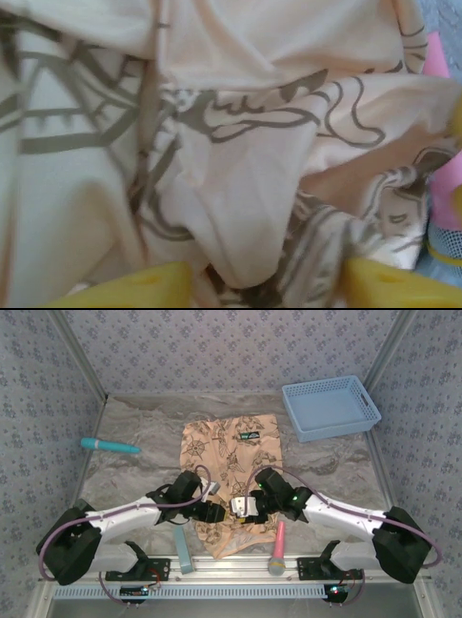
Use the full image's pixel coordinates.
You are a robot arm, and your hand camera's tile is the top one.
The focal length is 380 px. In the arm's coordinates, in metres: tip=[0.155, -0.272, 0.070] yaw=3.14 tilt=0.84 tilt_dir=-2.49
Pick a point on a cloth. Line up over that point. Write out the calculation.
Cloth: pixel (237, 195)
Going straight down, the gripper lands at: (265, 280)
Gap right in the picture ≈ -0.007 m
Gap up in the picture ≈ 0.021 m
Picture right, in the arm's axes = (cos(yaw), sin(yaw)) = (cos(3.14), sin(3.14)) = (-1.000, 0.002)
Picture up, in the arm's axes = (-sin(yaw), cos(yaw)) = (-0.002, -1.000)
Move = gap right × picture right + gap up × picture up = -0.007 × (-1.000, 0.002) + 0.021 × (-0.002, -1.000) = (0.007, -0.021) m
Target = tip + move = (0.155, -0.272) + (0.007, -0.021) = (0.162, -0.293) m
Length of the move = √(0.007² + (-0.021)²) = 0.022 m
Already lined up (within 0.02 m)? 0.022 ≥ 0.02, so no
